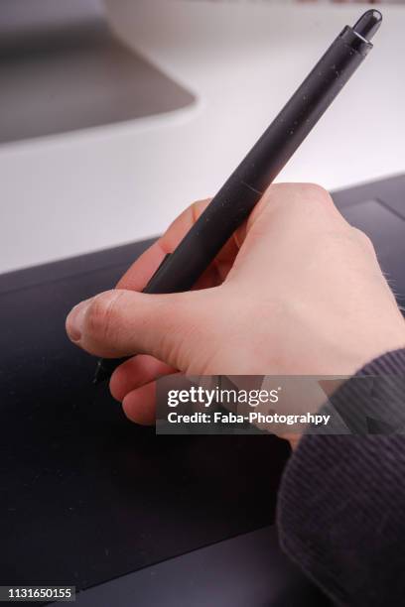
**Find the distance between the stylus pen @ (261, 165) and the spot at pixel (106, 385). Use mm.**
89 mm

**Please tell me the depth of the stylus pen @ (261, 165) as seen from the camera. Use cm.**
33 cm

